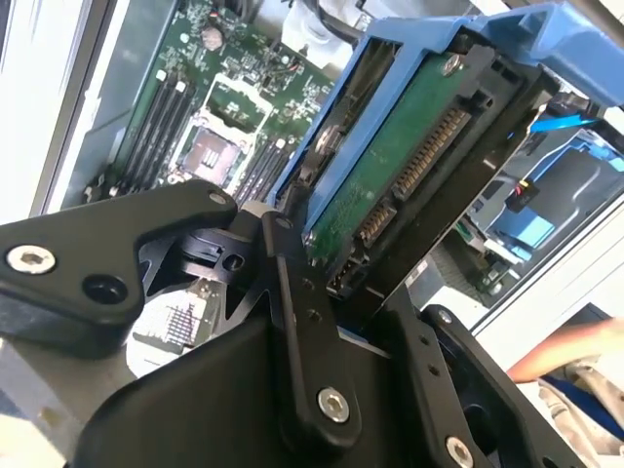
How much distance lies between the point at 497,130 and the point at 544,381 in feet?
3.62

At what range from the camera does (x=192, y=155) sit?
0.45 metres

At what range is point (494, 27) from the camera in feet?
0.29

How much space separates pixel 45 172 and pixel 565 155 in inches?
18.89

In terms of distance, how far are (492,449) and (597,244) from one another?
13.32 inches

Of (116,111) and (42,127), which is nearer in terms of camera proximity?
(42,127)

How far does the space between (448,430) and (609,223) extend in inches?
14.00

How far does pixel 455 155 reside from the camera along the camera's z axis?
92mm

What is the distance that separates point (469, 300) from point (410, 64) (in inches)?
12.46

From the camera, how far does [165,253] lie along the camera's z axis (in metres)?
0.10

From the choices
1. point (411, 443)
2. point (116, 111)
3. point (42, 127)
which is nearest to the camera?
point (411, 443)

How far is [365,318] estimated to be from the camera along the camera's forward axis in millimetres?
112

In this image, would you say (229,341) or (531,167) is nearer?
(229,341)

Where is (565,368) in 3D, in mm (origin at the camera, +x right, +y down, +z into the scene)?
(726, 387, 1088)

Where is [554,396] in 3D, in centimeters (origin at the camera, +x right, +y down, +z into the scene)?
(59.0, 39.7, 92.2)

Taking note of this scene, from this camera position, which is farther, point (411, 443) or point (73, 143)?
point (73, 143)

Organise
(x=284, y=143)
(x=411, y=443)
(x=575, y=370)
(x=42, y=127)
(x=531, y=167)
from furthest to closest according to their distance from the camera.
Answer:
1. (x=575, y=370)
2. (x=284, y=143)
3. (x=531, y=167)
4. (x=42, y=127)
5. (x=411, y=443)

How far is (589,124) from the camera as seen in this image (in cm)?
30.3

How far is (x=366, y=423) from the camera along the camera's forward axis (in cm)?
7.5

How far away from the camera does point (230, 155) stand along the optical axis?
0.45 meters

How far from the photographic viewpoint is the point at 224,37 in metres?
0.39

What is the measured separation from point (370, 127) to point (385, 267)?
45 mm

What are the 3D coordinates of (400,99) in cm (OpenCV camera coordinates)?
(2.7, -3.9, 11.4)
